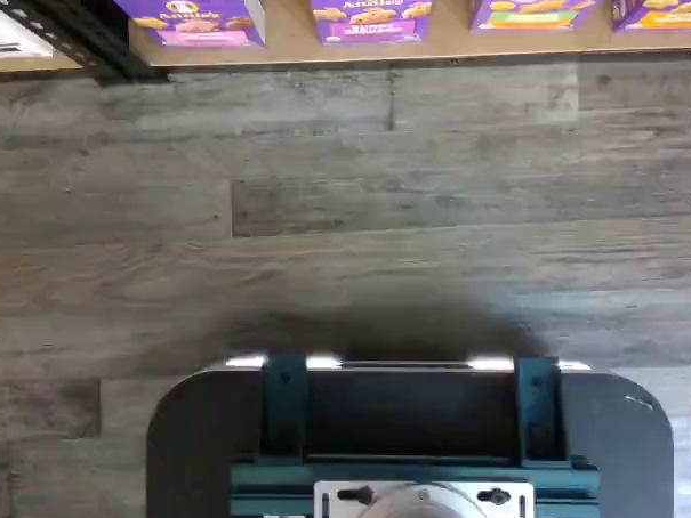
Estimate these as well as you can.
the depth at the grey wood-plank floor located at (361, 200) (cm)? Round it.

99

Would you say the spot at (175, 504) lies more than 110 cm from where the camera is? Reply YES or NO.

NO

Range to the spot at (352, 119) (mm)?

995

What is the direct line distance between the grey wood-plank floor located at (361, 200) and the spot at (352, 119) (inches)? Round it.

5

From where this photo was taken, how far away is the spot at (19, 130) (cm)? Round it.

102

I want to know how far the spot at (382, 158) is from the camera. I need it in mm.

992

